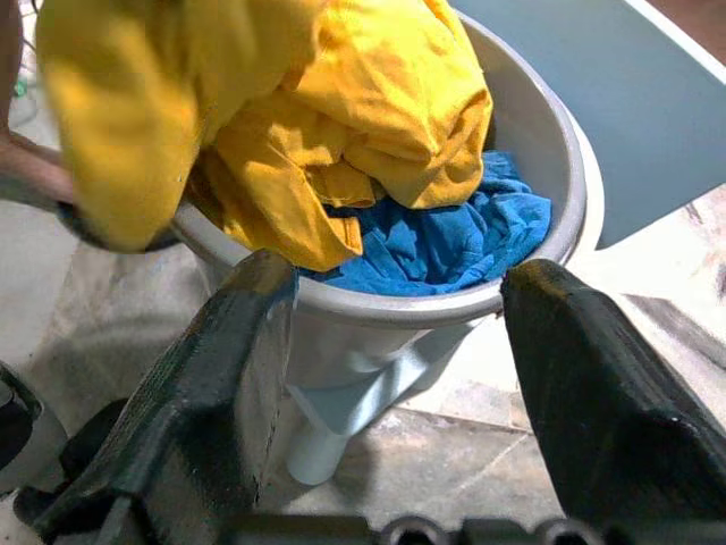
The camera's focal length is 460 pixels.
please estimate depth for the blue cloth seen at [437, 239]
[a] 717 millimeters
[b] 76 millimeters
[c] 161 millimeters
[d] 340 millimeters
d
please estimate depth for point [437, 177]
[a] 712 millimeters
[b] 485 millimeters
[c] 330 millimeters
c
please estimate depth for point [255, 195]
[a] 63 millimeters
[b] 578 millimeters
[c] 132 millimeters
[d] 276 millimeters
d
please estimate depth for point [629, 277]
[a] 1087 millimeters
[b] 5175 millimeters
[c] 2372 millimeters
a
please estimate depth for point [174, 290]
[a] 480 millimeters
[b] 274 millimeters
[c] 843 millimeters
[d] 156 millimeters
c
